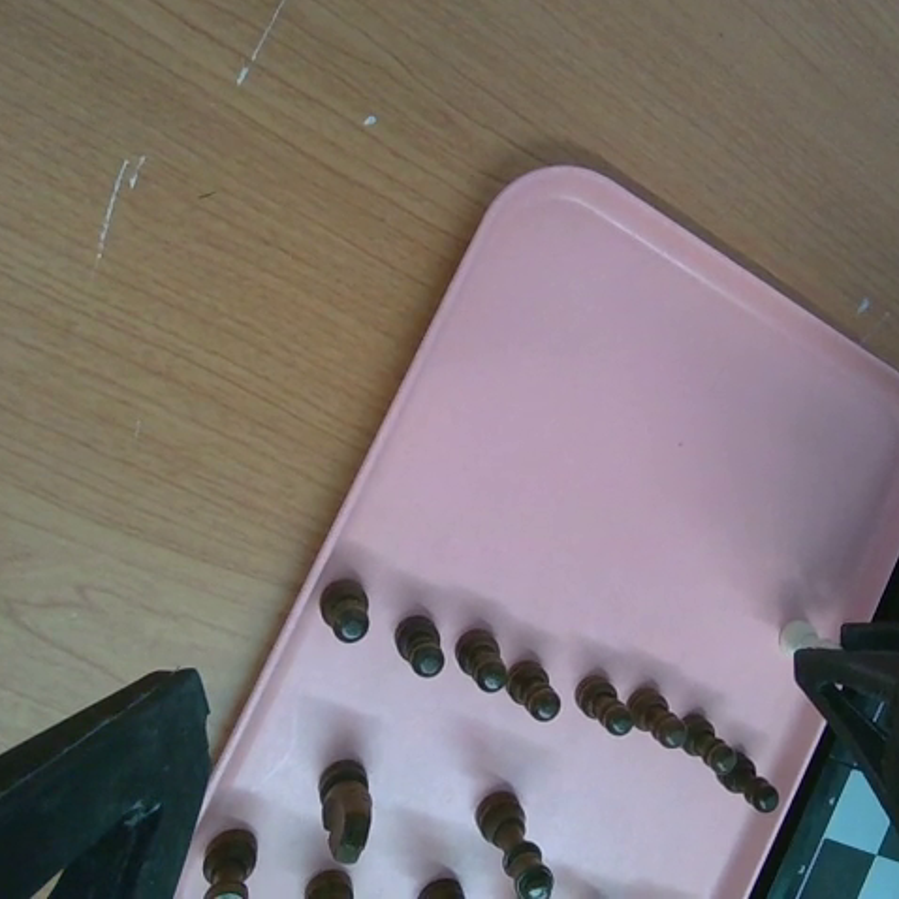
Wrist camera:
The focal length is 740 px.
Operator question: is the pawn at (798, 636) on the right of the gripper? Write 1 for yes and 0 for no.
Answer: 1
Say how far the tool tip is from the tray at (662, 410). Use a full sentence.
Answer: Right now, the tray at (662, 410) is 20.0 centimetres from the gripper tips.
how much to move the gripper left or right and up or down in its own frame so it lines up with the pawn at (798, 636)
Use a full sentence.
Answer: Aligning the claw with the pawn at (798, 636) in the end effector's frame takes 10.5 centimetres to the right and 12.8 centimetres down.
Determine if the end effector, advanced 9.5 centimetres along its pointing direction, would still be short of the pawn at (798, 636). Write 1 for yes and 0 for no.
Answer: 1
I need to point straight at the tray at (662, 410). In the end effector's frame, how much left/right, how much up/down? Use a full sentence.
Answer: The sideways and vertical offset from the gripper's axis to the tray at (662, 410) is 4.5 centimetres to the right and 3.4 centimetres down.
